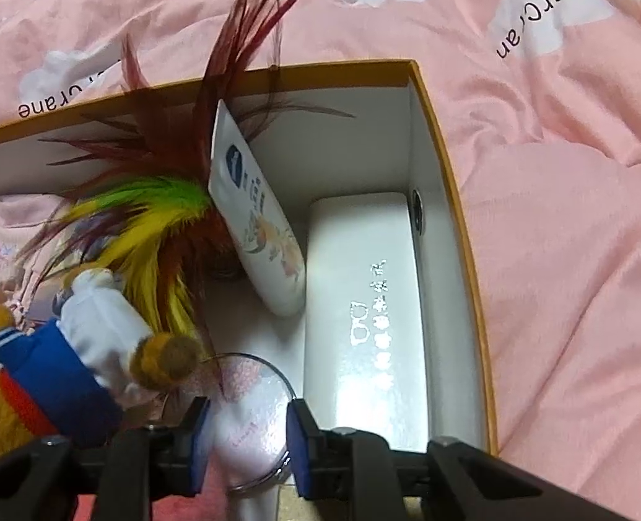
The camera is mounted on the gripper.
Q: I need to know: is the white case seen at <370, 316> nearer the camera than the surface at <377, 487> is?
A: no
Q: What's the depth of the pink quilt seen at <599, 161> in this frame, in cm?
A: 23.9 cm
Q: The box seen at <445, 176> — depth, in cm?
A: 15.5 cm
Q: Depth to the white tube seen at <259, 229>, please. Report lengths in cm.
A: 19.9 cm
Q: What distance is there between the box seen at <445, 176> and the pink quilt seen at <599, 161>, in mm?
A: 155 mm
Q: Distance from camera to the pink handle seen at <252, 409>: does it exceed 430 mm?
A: no
